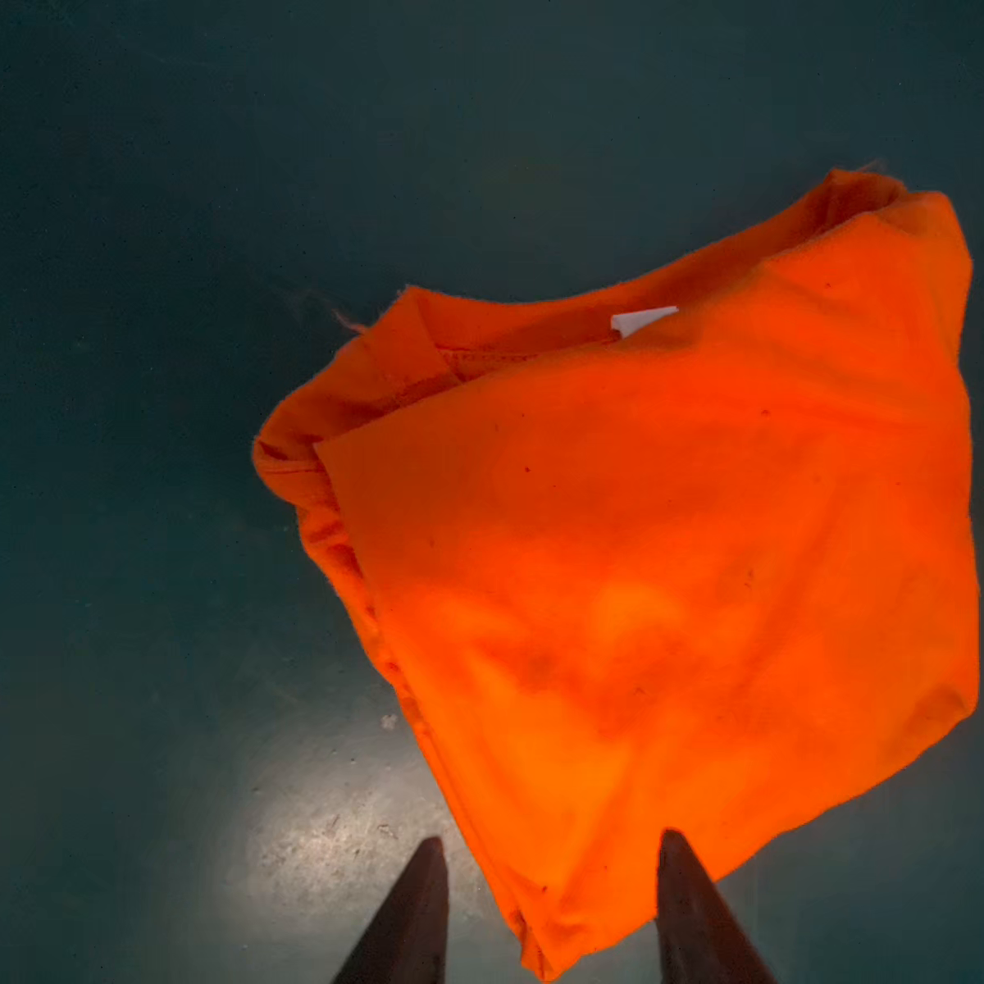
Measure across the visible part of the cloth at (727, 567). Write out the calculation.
Physical span ≈ 19.8 cm
Edge pixels: (581, 296), (851, 797)
Span in pixels = √((851 - 581)² + (797 - 296)²) = 569 px
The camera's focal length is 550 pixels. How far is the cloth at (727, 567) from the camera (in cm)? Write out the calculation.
Distance from the camera = focal length · physical span / span in pixels = 550 · 19.8 / 569 = 19.1 cm
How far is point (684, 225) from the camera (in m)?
0.21
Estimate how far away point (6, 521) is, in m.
0.17
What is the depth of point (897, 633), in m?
0.21
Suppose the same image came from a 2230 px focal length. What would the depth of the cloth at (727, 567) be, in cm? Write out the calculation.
Distance from the camera = focal length · physical span / span in pixels = 2230 · 19.8 / 569 = 77.6 cm
